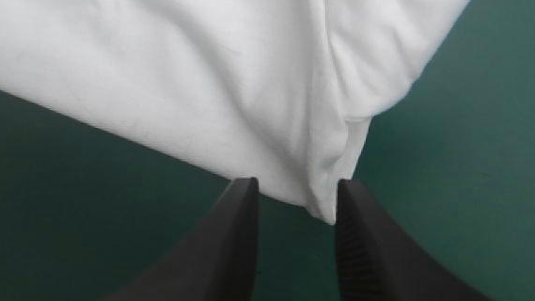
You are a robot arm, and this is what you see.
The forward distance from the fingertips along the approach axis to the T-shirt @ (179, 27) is 3 inches.
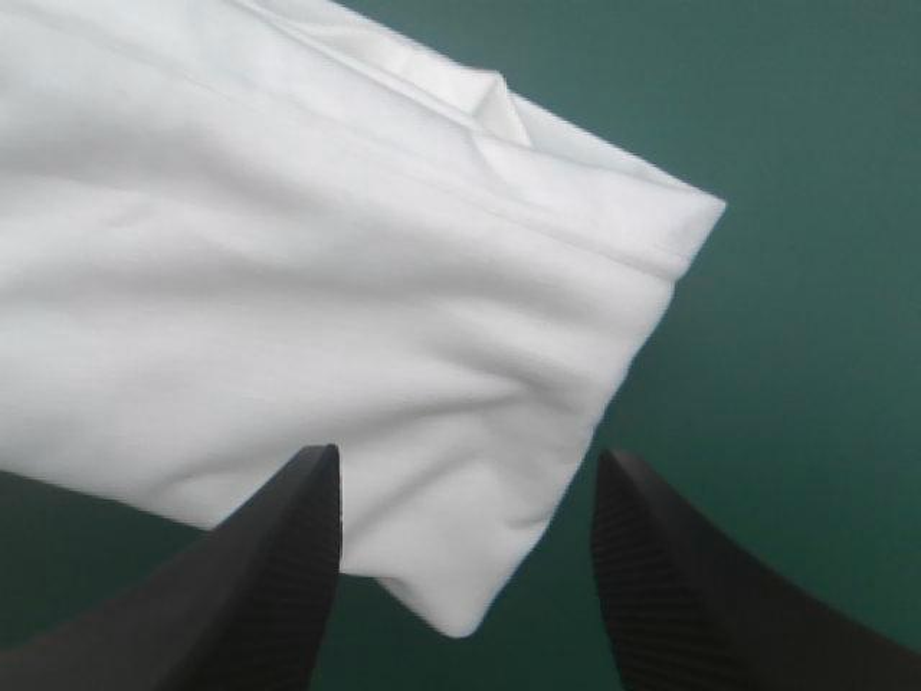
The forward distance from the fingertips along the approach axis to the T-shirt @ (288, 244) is 4 inches.
